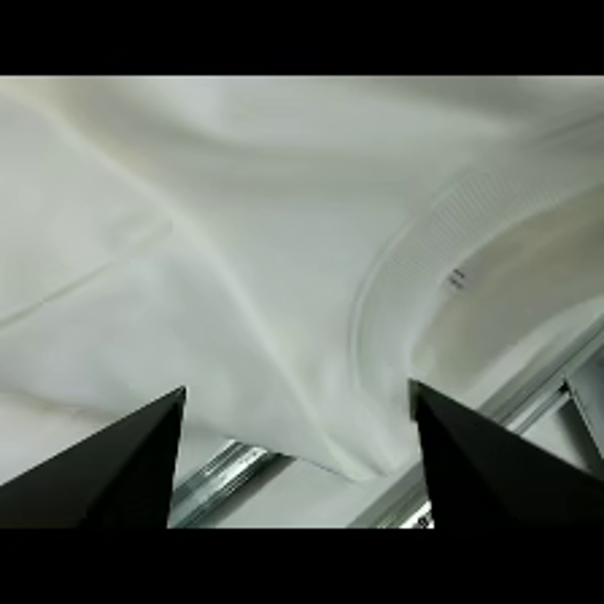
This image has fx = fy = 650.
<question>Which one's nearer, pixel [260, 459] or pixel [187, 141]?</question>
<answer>pixel [187, 141]</answer>
